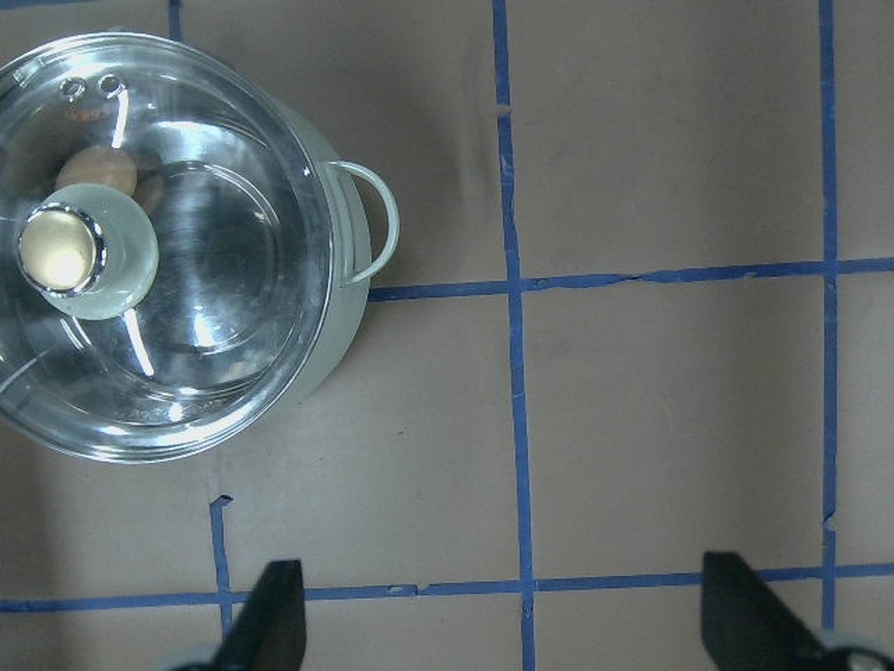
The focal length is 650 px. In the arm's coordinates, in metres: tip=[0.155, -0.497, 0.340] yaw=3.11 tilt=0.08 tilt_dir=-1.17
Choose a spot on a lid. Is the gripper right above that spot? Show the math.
Lid: at (137, 118)
Where the gripper would land: (483, 394)
Gap right in the image ≈ -0.221 m
Gap up in the image ≈ 0.195 m
Image right, in the arm's axes = (cos(yaw), sin(yaw)) = (cos(3.11), sin(3.11)) = (-1.000, 0.032)
Image up, in the arm's axes = (-sin(yaw), cos(yaw)) = (-0.032, -1.000)
Move = gap right · image right + gap up · image up = -0.221 · (-1.000, 0.032) + 0.195 · (-0.032, -1.000) = (0.215, -0.202) m
Target = tip + move = (0.155, -0.497) + (0.215, -0.202) = (0.370, -0.699) m
Length of the move = √(0.215² + (-0.202)²) = 0.295 m
Lined up (within 0.02 m)? 0.295 ≥ 0.02, so no
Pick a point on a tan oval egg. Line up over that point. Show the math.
Tan oval egg: at (101, 164)
Where the gripper would land: (483, 394)
Gap right in the image ≈ -0.250 m
Gap up in the image ≈ 0.168 m
Image right, in the arm's axes = (cos(yaw), sin(yaw)) = (cos(3.11), sin(3.11)) = (-1.000, 0.032)
Image up, in the arm's axes = (-sin(yaw), cos(yaw)) = (-0.032, -1.000)
Move = gap right · image right + gap up · image up = -0.250 · (-1.000, 0.032) + 0.168 · (-0.032, -1.000) = (0.245, -0.176) m
Target = tip + move = (0.155, -0.497) + (0.245, -0.176) = (0.400, -0.673) m
Length of the move = √(0.245² + (-0.176)²) = 0.302 m
Lined up before moving (within 0.02 m)? 0.302 ≥ 0.02, so no
